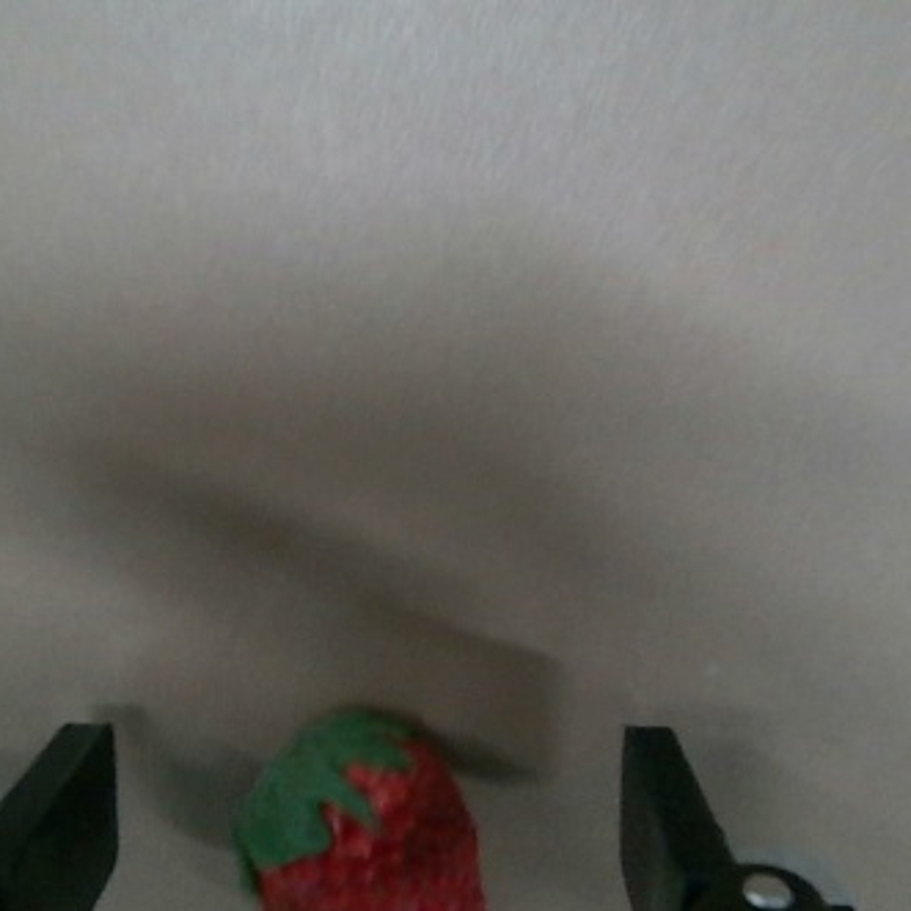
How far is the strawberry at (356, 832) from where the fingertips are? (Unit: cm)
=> 2.4
